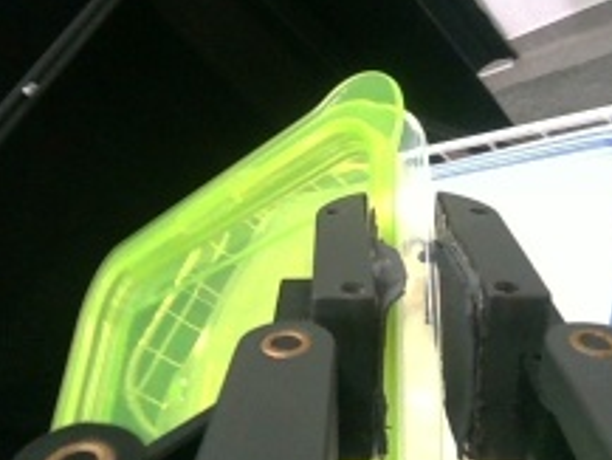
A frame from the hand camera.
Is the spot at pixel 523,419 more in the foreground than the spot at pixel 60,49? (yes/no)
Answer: Yes
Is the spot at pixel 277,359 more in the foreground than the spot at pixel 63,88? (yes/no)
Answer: Yes
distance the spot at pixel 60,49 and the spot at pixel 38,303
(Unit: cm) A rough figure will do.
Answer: 48 cm
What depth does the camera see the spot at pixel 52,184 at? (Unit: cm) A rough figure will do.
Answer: 118 cm
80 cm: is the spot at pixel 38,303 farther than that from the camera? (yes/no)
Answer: Yes
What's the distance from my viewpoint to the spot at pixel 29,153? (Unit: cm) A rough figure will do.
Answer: 115 cm
